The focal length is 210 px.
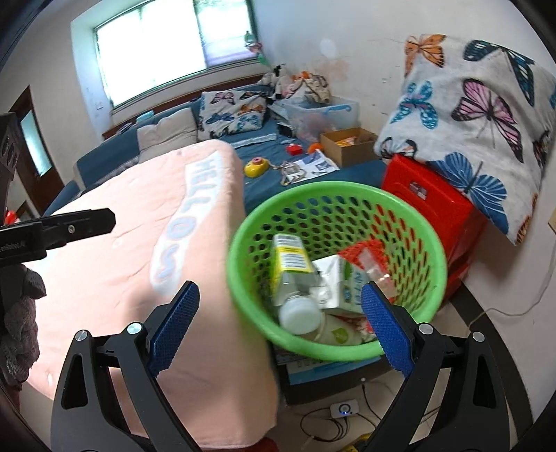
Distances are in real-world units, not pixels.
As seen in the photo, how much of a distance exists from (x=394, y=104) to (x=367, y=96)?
7.78 inches

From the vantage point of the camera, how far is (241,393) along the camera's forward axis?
0.140m

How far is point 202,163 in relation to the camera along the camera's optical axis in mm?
481

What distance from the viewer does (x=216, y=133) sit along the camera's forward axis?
161.9 centimetres

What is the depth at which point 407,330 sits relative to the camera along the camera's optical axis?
0.066 m

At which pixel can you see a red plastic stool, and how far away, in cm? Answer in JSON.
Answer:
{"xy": [434, 205], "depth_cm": 39.5}

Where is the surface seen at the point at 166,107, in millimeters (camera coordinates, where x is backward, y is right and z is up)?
(-1837, -1237, 1268)

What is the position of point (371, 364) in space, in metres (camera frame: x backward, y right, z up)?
(-0.332, 0.183, -0.279)

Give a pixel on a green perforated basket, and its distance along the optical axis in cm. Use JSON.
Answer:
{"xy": [313, 205], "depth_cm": 35.5}

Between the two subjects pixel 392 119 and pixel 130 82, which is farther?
pixel 130 82

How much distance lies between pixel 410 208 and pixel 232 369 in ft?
0.983

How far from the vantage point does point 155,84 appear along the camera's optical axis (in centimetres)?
192.1

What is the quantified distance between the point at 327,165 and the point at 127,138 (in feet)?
6.112

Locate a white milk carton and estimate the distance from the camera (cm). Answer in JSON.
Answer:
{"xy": [342, 283], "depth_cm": 23.2}

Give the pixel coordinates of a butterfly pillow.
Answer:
[480, 115]

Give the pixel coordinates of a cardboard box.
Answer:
(348, 146)

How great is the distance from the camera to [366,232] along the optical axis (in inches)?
13.98

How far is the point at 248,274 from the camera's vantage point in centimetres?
26.3

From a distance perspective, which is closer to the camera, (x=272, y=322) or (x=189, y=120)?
(x=272, y=322)

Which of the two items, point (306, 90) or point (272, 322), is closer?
point (272, 322)

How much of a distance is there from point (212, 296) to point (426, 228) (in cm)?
27.9

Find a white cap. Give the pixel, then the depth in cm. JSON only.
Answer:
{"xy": [300, 316], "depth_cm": 18.7}

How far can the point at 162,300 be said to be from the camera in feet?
0.693
